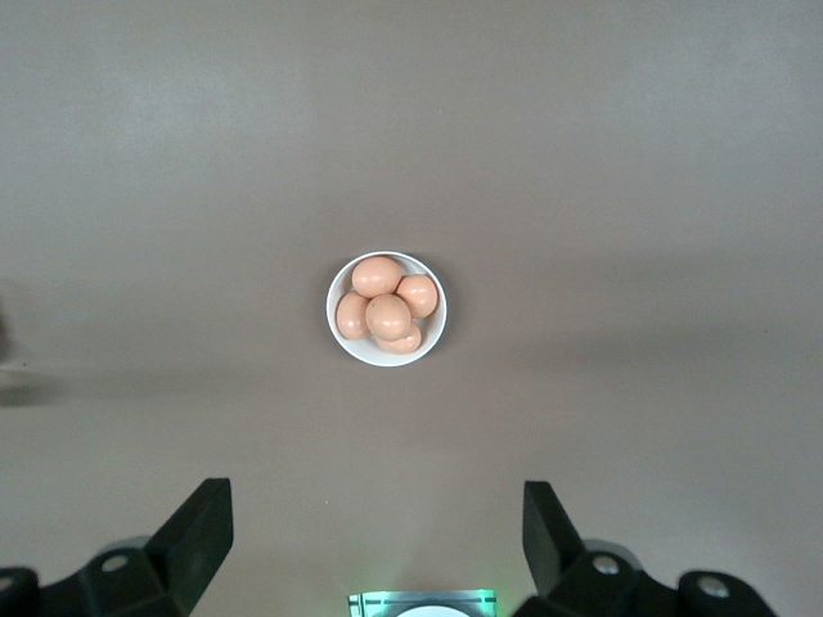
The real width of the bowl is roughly 12 cm.
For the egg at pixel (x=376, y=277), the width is 5 cm.
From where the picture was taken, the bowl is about 51 cm away.
